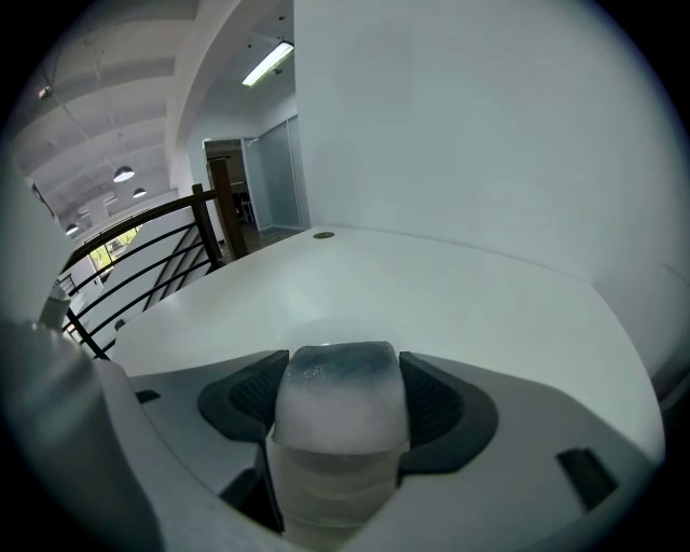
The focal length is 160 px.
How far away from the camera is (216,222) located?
3084mm

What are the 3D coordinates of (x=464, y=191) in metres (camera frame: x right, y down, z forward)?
(0.263, -0.176, 0.279)

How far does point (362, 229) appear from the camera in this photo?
0.460 metres

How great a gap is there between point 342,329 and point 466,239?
13.91 inches

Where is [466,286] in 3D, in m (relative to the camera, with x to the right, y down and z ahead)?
(0.187, 0.019, 0.209)

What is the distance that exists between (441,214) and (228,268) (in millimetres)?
493

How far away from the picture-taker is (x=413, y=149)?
297mm

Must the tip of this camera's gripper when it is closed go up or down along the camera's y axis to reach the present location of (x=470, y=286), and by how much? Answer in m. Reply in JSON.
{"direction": "up", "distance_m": 0.034}

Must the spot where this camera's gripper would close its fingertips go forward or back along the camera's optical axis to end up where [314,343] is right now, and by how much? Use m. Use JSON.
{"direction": "forward", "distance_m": 0.046}

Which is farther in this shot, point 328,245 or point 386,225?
point 386,225

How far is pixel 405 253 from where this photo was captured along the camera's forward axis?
12.06 inches

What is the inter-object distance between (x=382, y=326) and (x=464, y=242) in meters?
0.317

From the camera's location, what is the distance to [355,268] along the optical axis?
27.2 cm

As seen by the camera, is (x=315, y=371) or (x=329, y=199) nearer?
(x=315, y=371)

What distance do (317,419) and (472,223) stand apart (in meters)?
0.423

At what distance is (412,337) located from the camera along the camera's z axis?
0.149 metres

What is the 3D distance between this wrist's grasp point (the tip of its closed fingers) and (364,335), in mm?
59

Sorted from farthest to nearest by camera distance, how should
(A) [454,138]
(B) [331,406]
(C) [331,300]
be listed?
1. (A) [454,138]
2. (C) [331,300]
3. (B) [331,406]

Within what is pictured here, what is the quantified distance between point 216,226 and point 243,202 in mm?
1434

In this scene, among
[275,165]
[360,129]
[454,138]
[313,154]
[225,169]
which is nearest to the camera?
[454,138]

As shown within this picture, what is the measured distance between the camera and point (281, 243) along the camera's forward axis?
41.6 centimetres

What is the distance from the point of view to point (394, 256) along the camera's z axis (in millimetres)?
303

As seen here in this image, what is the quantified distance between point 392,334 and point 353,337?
0.041m

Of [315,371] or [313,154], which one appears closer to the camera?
[315,371]

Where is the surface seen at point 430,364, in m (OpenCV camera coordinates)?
(0.043, 0.044, 0.067)

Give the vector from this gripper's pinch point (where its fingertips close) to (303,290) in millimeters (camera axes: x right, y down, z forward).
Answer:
(-47, -29, 124)

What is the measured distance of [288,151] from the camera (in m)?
3.017
